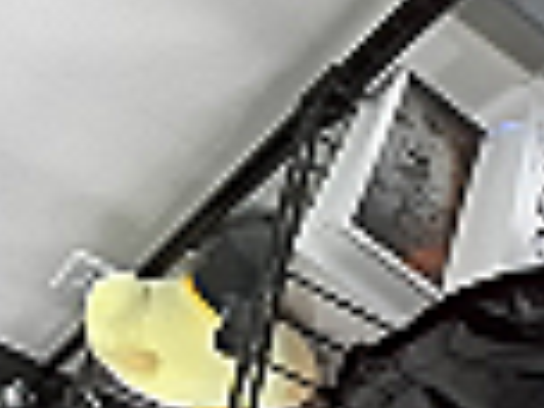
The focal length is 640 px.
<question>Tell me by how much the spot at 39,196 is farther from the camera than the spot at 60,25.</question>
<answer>0.179 m</answer>
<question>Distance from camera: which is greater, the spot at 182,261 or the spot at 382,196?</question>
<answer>The spot at 182,261</answer>
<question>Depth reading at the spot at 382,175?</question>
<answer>0.386 m</answer>
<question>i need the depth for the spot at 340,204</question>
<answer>0.370 m</answer>
